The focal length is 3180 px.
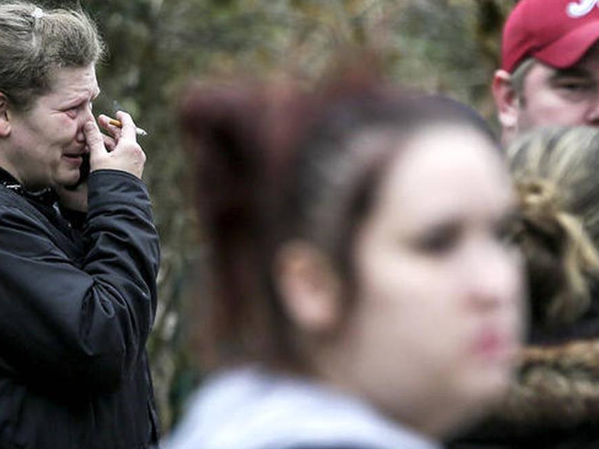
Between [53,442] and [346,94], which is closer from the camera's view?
[346,94]

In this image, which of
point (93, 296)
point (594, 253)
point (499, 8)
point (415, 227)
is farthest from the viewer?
point (499, 8)

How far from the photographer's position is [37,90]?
24.5 ft

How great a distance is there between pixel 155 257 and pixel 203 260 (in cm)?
397

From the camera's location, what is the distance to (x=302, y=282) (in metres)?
3.14

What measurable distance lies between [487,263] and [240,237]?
0.98 ft

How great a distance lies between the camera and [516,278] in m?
3.19

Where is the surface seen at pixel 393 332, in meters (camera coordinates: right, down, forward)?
(0.09, 0.10, 3.06)

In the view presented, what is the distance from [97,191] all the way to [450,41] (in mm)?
15954

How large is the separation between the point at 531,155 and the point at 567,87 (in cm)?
225

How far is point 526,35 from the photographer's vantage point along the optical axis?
23.6 feet

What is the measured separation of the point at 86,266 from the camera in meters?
7.16

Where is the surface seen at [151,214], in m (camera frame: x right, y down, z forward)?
(-0.35, -0.02, 7.55)

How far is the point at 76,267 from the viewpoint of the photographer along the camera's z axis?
23.3 ft

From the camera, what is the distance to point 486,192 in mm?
3126

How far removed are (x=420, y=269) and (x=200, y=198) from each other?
0.38 meters

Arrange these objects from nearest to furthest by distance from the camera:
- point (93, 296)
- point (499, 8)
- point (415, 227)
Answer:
point (415, 227) < point (93, 296) < point (499, 8)

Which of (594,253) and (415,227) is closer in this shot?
(415,227)

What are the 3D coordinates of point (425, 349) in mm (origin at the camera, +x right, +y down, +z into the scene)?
(121, 120, 3060)

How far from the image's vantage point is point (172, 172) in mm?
18150

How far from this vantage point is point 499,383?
3.14m

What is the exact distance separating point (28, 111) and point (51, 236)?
381mm
